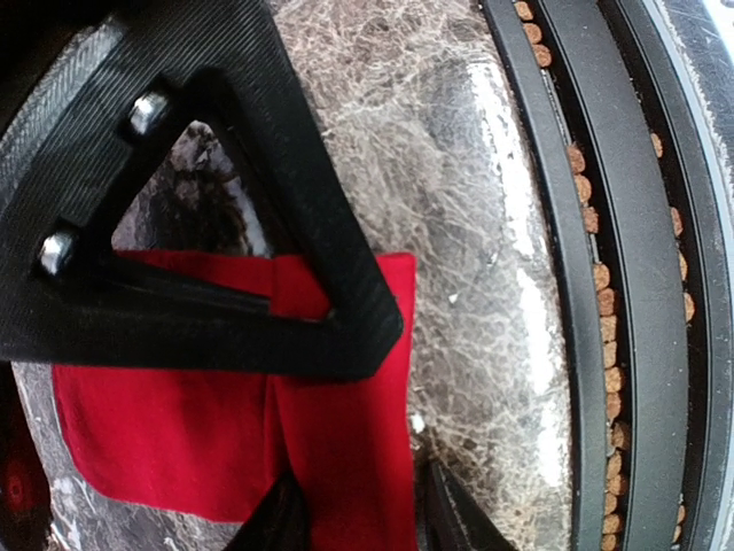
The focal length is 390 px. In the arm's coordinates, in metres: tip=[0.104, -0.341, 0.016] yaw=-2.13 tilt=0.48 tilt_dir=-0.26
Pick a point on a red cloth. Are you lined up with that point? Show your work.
Red cloth: at (197, 442)
Going straight down, the gripper lands at: (366, 482)
Error right in the image ≈ -0.050 m
Error up in the image ≈ 0.005 m
Image right, in the arm's axes = (cos(yaw), sin(yaw)) = (cos(-2.13), sin(-2.13)) = (-0.531, -0.848)
Image up, in the arm's axes = (-sin(yaw), cos(yaw)) = (0.848, -0.531)
Move = error right × image right + error up × image up = -0.050 × (-0.531, -0.848) + 0.005 × (0.848, -0.531) = (0.031, 0.040) m
Goal = tip + move = (0.104, -0.341) + (0.031, 0.040) = (0.135, -0.301) m
Length of the move = √(0.031² + 0.040²) = 0.051 m
Lined up (within 0.02 m)? 0.051 ≥ 0.02, so no
